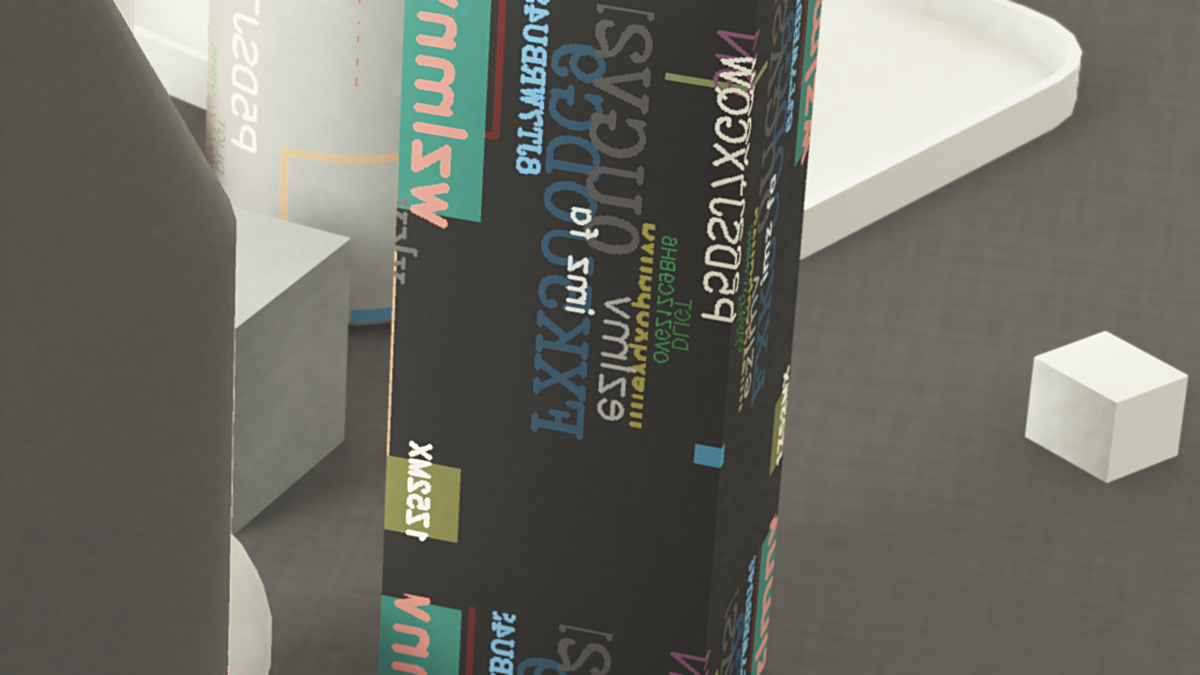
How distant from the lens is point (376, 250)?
3.645 feet

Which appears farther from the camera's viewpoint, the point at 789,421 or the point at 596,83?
the point at 789,421

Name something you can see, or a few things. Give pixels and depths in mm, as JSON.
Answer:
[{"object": "block", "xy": [1106, 406], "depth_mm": 1068}]

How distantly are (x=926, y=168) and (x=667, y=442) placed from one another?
0.339 m

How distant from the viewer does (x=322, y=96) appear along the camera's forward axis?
1090 mm

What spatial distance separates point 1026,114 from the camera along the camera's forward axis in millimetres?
1250

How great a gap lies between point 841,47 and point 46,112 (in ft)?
2.326

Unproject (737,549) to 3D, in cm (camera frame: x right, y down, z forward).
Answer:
(3.0, 4.6, 92.8)

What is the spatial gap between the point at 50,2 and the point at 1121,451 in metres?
0.511

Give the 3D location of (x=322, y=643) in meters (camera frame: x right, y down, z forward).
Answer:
(-0.064, 0.070, 0.987)

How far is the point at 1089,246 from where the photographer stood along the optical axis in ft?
3.924

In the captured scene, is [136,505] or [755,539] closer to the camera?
[136,505]

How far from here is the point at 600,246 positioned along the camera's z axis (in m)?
0.877

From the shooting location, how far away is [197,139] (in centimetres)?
122.5

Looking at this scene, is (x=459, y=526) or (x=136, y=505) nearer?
(x=136, y=505)

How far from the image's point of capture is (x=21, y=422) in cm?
61.4

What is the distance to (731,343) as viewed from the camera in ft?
2.889

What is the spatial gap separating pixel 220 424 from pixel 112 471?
2.7 centimetres
